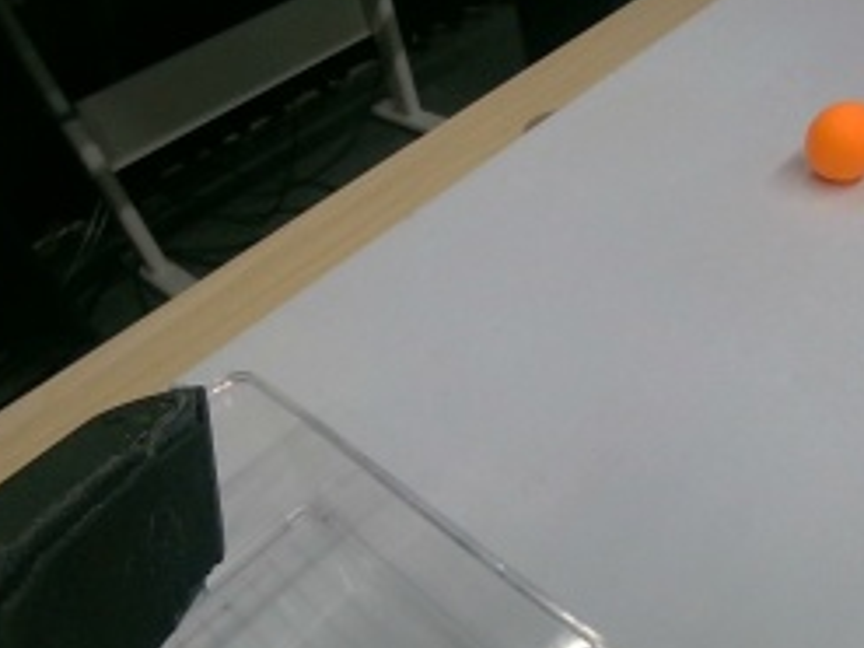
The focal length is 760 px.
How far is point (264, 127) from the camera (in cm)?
211.8
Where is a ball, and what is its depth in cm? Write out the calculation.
Pixel: (848, 141)
Edges: (846, 99), (846, 183)
Size in the image = 183 - 99 = 84 px
Physical size ≈ 4.4 cm
Distance = focal length * physical size / size in the image = 760 * 4.4 / 84 = 39.8 cm
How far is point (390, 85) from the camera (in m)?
1.980
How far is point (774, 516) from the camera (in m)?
0.281
